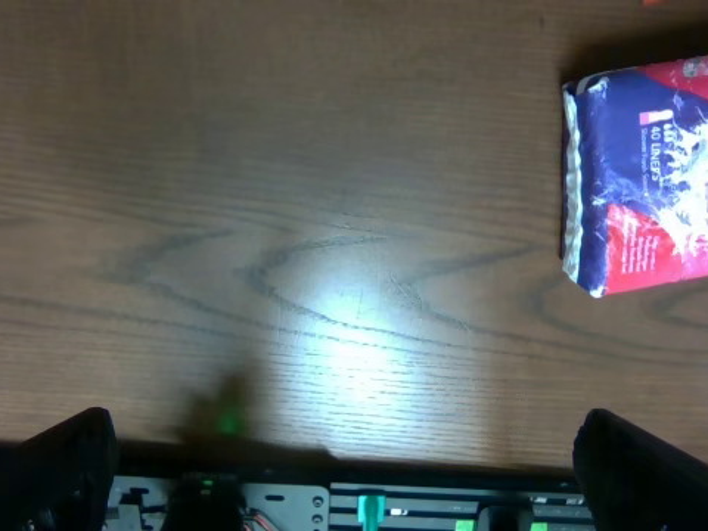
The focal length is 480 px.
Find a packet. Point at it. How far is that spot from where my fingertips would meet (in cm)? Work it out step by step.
Where the fingertips would meet: at (337, 436), depth ~ 9.5 cm
Packet: at (693, 170), depth ~ 29.1 cm
Ahead = object depth - fingertip depth = 29.1 - 9.5 = 19.6 cm
Right of the fingertips ~ 21.7 cm
Down from the fingertips ~ -9.3 cm
Total distance = sqrt(ahead**2 + right**2 + down**2) = sqrt(19.6**2 + 21.7**2 + (-9.3)**2) = 30.7 cm
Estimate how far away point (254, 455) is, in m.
0.407
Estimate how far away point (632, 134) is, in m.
0.286
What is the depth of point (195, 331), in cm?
36.6
